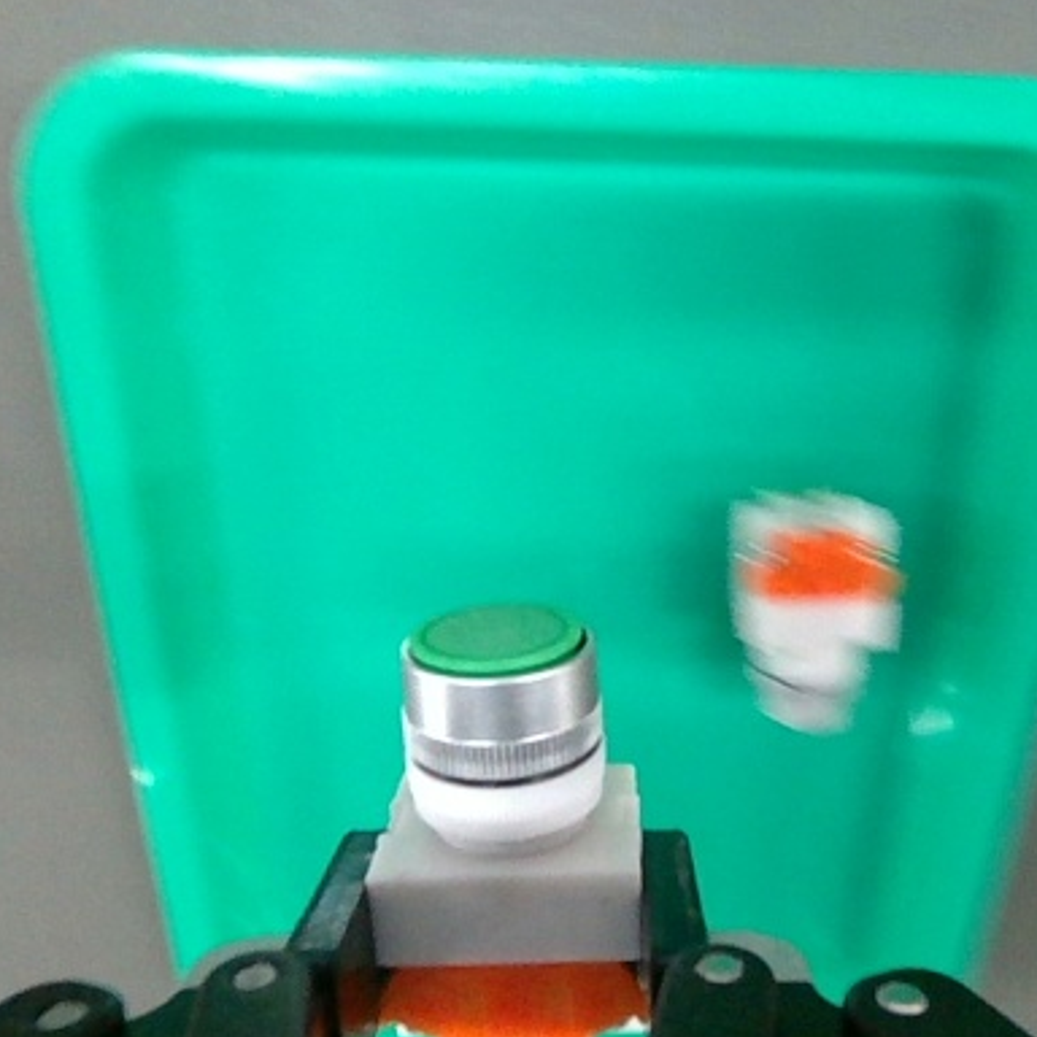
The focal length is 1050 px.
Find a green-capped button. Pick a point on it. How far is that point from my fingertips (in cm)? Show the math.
Where the fingertips would meet: at (517, 936), depth ≈ 16.4 cm
Green-capped button: at (487, 638), depth ≈ 14.0 cm
Forward = object depth - fingertip depth = 14.0 - 16.4 = -2.4 cm
Right of the fingertips ≈ -0.3 cm
Down from the fingertips ≈ -4.9 cm
Total distance = sqrt(forward^2 + right^2 + down^2) = sqrt((-2.4)^2 + (-0.3)^2 + (-4.9)^2) = 5.5 cm
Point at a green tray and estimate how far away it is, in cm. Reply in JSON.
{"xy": [422, 338], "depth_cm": 28.0}
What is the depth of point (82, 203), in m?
0.24
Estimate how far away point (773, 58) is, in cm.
24.8
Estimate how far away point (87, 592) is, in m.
0.32
